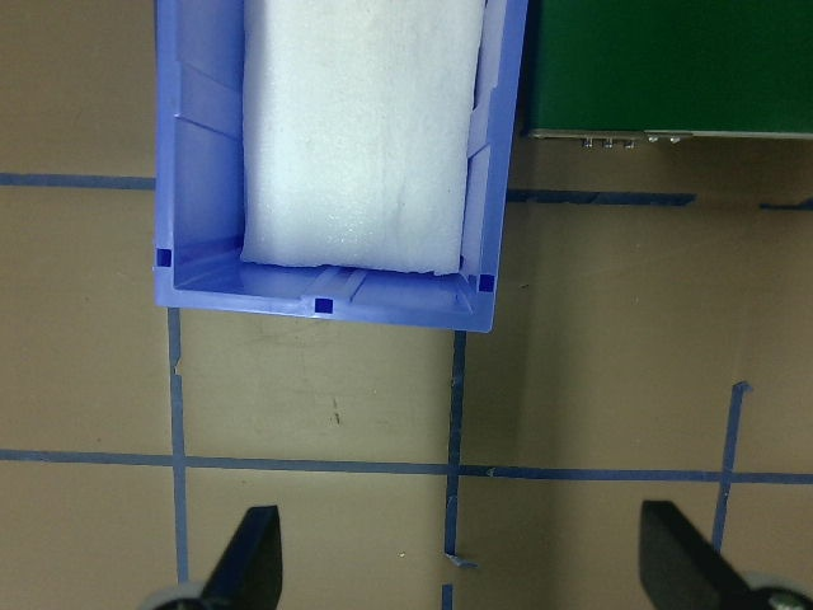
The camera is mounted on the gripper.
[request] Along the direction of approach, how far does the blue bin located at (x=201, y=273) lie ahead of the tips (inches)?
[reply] 9.1 inches
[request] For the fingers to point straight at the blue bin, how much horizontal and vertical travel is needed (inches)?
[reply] 5.9 inches to the left; 2.1 inches up
